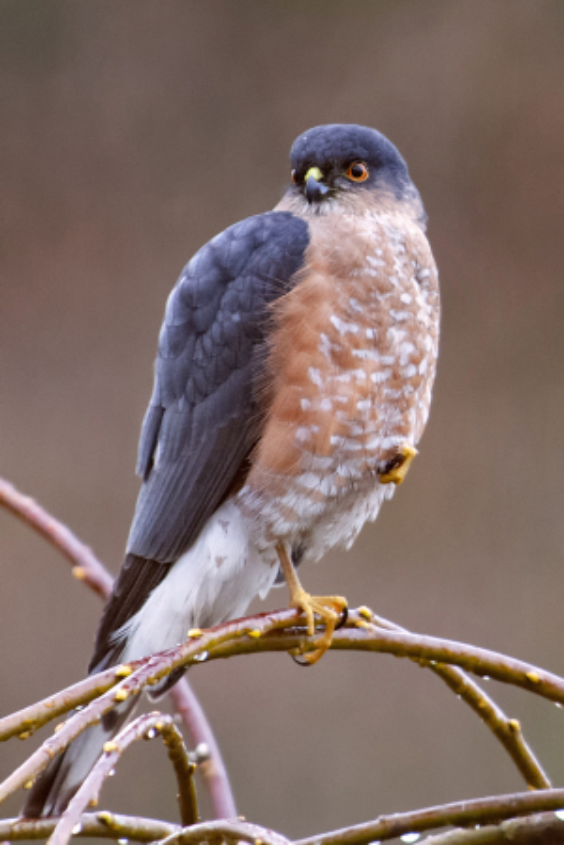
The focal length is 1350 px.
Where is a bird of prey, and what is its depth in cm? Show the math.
Pixel: (273, 407)
Edge pixels: (53, 813), (391, 147)
Span in the image = √((391 − 53)² + (813 − 147)²) = 747 px
True span ≈ 29.2 cm
Distance from the camera = focal length × true span / span in the image = 1350 × 29.2 / 747 = 52.8 cm
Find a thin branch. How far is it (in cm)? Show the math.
Pixel: (485, 714)
Edge pixels: (367, 608), (549, 787)
Span in the image = √((549 − 367)² + (787 − 608)²) = 255 px
True span ≈ 7.9 cm
Distance from the camera = focal length × true span / span in the image = 1350 × 7.9 / 255 = 41.8 cm
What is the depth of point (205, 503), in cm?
52.7
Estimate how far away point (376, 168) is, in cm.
56.4
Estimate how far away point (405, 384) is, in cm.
52.8
